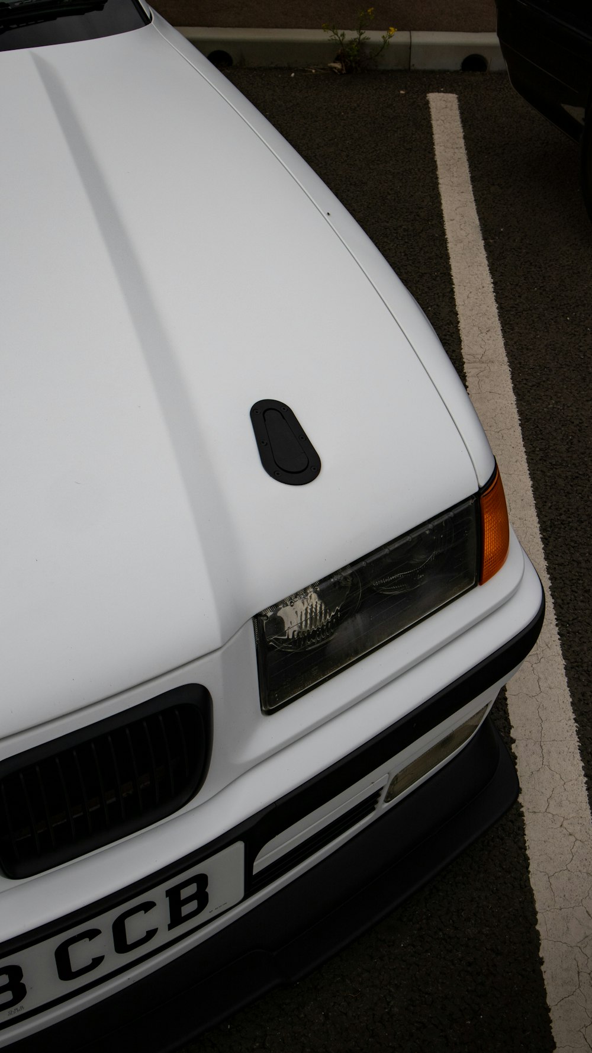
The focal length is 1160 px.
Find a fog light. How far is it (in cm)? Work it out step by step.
Pixel: (433, 756)
Opposite edges: (385, 797), (486, 710)
Size in pixels = √((486 - 385)² + (797 - 710)²) = 133 px
True size ≈ 20.0 cm
Depth = focal length × true size / size in pixels = 1160 × 20.0 / 133 = 174.4 cm
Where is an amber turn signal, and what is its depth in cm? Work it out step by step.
Pixel: (493, 529)
Opposite edges: (488, 580), (496, 466)
Size in pixels = √((496 - 488)² + (580 - 466)²) = 114 px
True size ≈ 16.0 cm
Depth = focal length × true size / size in pixels = 1160 × 16.0 / 114 = 162.8 cm
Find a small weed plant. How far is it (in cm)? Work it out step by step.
Pixel: (356, 44)
Opposite edges: (332, 68), (391, 25)
Size in pixels = √((391 - 332)² + (68 - 25)²) = 73 px
True size ≈ 24.9 cm
Depth = focal length × true size / size in pixels = 1160 × 24.9 / 73 = 395.7 cm
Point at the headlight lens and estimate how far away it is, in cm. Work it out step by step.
Pixel: (364, 604)
Opposite edges: (259, 676), (476, 529)
Size in pixels = √((476 - 259)² + (676 - 529)²) = 262 px
True size ≈ 34.3 cm
Depth = focal length × true size / size in pixels = 1160 × 34.3 / 262 = 151.9 cm
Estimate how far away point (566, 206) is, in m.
3.38
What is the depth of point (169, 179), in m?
1.79
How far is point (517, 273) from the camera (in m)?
3.13
